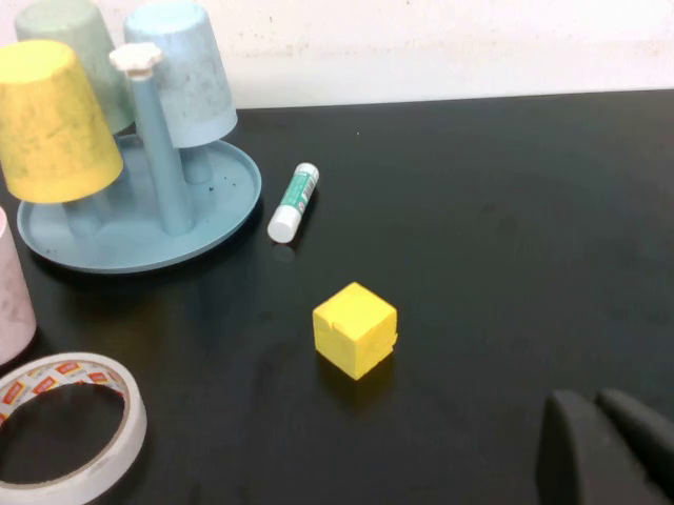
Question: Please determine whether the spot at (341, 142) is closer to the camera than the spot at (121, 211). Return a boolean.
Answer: False

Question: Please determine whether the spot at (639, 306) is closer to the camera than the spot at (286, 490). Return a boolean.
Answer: False

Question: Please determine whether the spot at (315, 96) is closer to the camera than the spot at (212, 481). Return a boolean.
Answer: False

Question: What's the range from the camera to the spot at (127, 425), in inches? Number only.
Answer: 13.6

